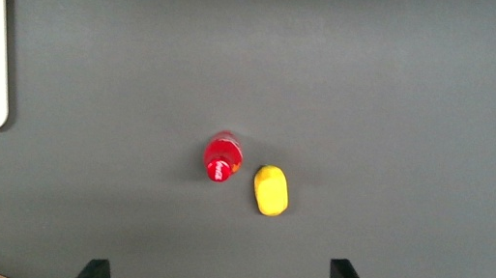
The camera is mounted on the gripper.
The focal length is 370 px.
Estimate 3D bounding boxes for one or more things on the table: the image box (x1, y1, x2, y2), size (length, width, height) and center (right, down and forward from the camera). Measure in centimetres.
red bottle: [204, 130, 243, 182], [4.6, 3.7, 18.4], [-3.3, 1.6, 50.9] cm
yellow object: [254, 165, 288, 216], [7.3, 4.9, 4.4], [3.5, 7.8, 59.0] cm

